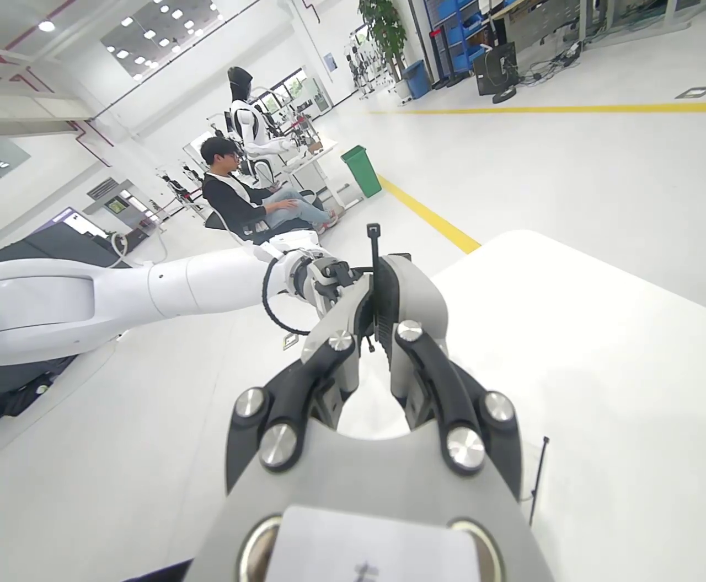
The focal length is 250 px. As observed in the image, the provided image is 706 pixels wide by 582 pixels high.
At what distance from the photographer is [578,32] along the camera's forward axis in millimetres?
2798

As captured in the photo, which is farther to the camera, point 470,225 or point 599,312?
point 470,225

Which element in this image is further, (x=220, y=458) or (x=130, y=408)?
(x=130, y=408)

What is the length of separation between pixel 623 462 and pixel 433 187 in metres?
2.174

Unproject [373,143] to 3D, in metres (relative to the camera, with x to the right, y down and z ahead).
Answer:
(-0.009, -2.033, 3.857)

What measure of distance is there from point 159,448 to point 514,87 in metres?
4.581

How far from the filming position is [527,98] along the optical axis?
2541 millimetres

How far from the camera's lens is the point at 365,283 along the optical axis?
114 millimetres

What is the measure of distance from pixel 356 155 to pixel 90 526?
10.210 ft

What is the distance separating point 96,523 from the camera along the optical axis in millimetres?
1353

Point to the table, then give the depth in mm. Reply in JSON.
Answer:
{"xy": [579, 342], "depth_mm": 323}

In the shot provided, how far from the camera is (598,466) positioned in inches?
9.56

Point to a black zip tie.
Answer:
[375,259]

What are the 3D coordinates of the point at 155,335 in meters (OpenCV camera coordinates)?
(-2.462, 0.716, 2.768)

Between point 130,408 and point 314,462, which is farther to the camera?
point 130,408

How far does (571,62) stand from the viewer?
2.640 metres

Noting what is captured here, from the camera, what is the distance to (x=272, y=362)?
1.621m

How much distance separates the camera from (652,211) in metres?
1.120

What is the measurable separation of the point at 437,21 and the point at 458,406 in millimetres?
5301
